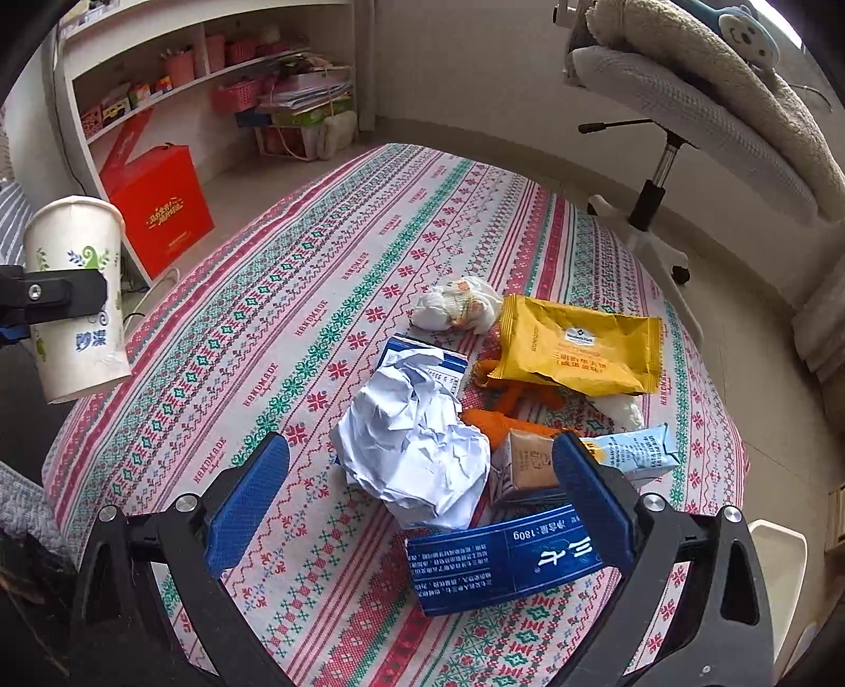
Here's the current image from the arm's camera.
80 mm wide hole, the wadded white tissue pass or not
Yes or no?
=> Yes.
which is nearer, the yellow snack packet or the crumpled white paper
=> The crumpled white paper.
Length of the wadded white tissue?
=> Approximately 65 mm.
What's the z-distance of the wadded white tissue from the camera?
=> Approximately 235 mm.
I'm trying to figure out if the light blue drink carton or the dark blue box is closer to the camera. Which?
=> The dark blue box.
